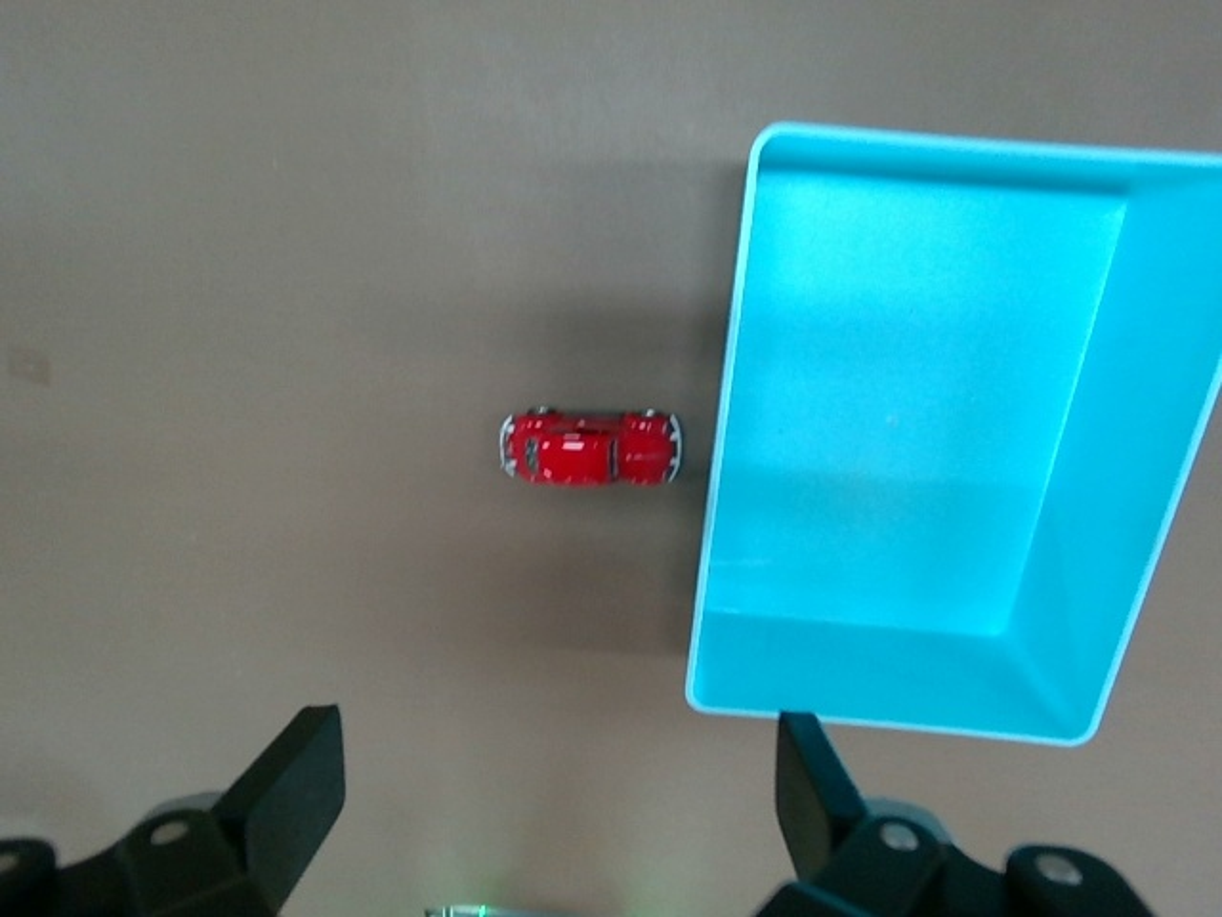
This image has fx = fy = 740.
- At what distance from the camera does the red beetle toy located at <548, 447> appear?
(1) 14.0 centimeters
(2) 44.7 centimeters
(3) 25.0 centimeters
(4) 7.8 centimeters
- 2
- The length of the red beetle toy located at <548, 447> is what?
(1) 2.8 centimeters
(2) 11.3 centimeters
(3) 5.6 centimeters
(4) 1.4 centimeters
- 2
